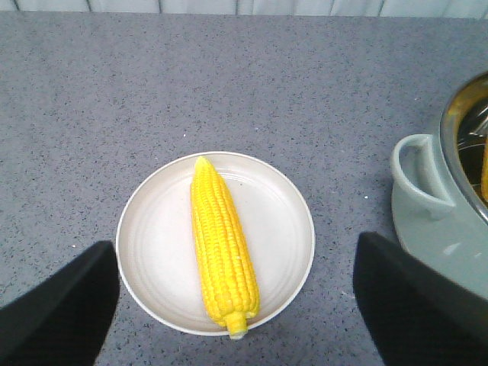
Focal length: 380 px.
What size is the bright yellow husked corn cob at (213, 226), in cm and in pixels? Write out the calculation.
True size: about 19.0 cm
Opposite edges: (197, 159), (241, 337)
Apparent size = sqrt((241 - 197)^2 + (337 - 159)^2) = 183 px
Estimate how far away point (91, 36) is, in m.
0.613
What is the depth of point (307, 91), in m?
0.543
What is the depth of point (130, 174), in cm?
45.3
